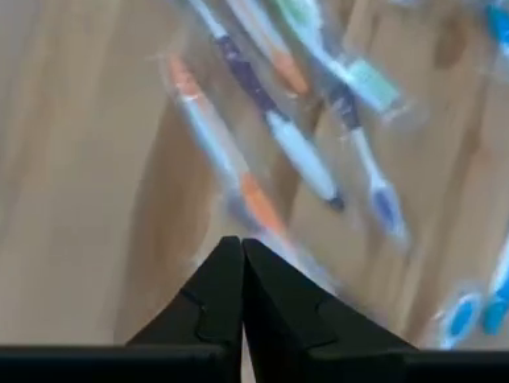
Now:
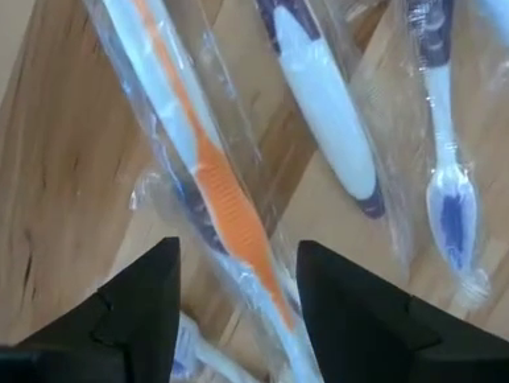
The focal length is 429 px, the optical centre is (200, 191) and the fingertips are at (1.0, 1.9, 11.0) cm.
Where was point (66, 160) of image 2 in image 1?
[176, 192]
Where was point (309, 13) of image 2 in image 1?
[283, 112]
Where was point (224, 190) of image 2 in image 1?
[257, 198]
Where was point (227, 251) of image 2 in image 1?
[266, 231]
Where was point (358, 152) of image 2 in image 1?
[321, 176]
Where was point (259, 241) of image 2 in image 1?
[281, 227]
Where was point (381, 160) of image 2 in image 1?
[336, 179]
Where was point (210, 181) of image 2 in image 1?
[249, 194]
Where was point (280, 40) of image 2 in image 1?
[270, 124]
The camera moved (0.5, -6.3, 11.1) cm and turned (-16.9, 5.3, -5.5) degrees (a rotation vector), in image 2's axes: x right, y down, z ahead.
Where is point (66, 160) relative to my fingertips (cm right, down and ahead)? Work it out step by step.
In image 1: (176, 192)
Lens distortion: small
Corrected for the turn = (176, 192) rotated by (16.9, -5.3, 5.5) degrees = (140, 57)
Shift in y = 57 − 160 = -103 px
Pixels from centre = 57 − 191 = -134 px
Depth = (focal length × move down − pixels from centre × move ahead) / shift = (429 × (-6.3) − (-134) × 11.1) / (-103) = (-2702.7 − (-1487.4)) / (-103) = -1215.3 / (-103) = 11.8 cm
Right of the camera = (x − centre x) × depth / focal length = (66 − 200) × 11.8 / 429 = -3.7 cm
Down from the camera = (y − centre y) × depth / focal length = (160 − 191) × 11.8 / 429 = -0.9 cm
From the fingertips = (right, down, depth) − fingertips = (-3.7, -0.9, 11.8) − (1.0, 1.9, 11.0) = (-4.7, -2.8, 0.8) cm
Would the fingertips close on that exact spot? no
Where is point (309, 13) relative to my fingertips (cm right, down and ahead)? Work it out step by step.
In image 1: (283, 112)
Lens distortion: small
Corrected for the turn = (283, 112) rotated by (16.9, -5.3, 5.5) degrees = (263, -21)
Shift in x = 263 − 309 = -46 px
Pixels from centre = 263 − 200 = 63 px
Depth = (focal length × move right − pixels from centre × move ahead) / shift = (429 × 0.5 − 63 × 11.1) / (-46) = (214.5 − 699.3) / (-46) = -484.8 / (-46) = 10.5 cm
Right of the camera = (x − centre x) × depth / focal length = (309 − 200) × 10.5 / 429 = 2.7 cm
Down from the camera = (y − centre y) × depth / focal length = (13 − 191) × 10.5 / 429 = -4.4 cm
From the fingertips = (right, down, depth) − fingertips = (2.7, -4.4, 10.5) − (1.0, 1.9, 11.0) = (1.7, -6.3, -0.5) cm
Would the fingertips close on that exact spot? no
